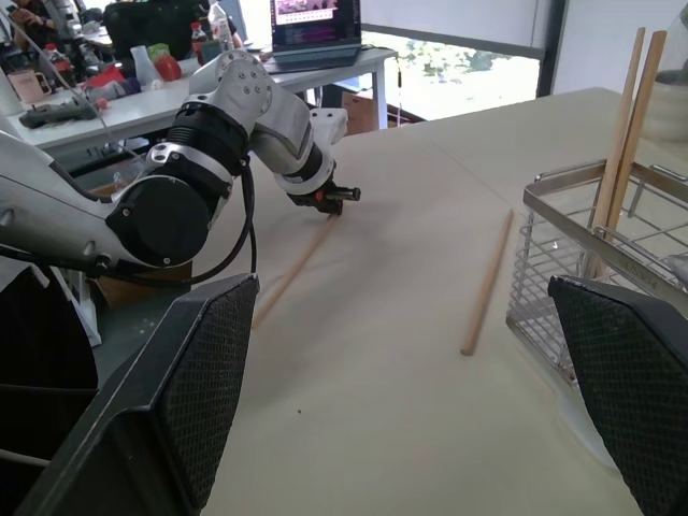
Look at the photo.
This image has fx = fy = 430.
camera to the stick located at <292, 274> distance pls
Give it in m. 0.447
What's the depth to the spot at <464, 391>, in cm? 31.5
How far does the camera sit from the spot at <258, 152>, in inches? 15.6
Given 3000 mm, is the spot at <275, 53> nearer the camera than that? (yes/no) Yes.
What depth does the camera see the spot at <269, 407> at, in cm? 32.5
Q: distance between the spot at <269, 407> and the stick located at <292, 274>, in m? 0.156
